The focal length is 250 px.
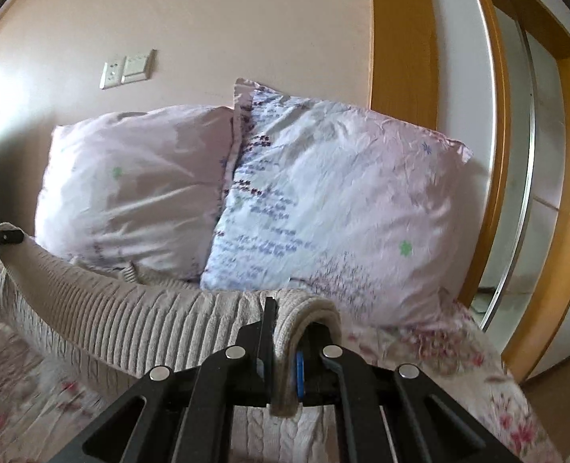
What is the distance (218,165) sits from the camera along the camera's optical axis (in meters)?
0.408

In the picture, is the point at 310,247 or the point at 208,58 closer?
the point at 310,247

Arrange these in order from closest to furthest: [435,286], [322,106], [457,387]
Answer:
[457,387] < [435,286] < [322,106]

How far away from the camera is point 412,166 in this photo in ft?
1.199

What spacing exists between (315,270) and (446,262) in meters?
0.243

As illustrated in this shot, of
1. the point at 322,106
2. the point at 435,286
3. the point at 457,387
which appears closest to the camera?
the point at 457,387

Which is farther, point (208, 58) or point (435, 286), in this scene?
point (208, 58)

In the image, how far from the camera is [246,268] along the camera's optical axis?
0.368 m

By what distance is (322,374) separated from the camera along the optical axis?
0.201 ft

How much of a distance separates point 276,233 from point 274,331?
0.291 m

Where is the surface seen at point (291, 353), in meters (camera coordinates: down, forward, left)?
(0.039, 0.071, -0.002)

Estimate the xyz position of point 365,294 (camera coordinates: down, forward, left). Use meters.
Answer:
(0.090, 0.334, -0.117)

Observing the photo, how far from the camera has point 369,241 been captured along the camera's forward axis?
1.126ft

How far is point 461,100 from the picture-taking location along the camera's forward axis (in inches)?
16.09

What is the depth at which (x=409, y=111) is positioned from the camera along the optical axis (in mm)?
427

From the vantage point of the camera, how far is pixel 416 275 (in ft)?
1.095

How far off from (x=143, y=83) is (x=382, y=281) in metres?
0.667

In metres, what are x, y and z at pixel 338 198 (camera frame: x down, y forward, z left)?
(-0.049, 0.361, -0.080)

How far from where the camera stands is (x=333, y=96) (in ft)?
1.462

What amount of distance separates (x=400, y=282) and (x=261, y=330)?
0.312 m

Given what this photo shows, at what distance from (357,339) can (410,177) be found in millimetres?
271

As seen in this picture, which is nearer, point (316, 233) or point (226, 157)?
point (316, 233)

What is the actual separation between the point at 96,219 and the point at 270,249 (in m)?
0.331
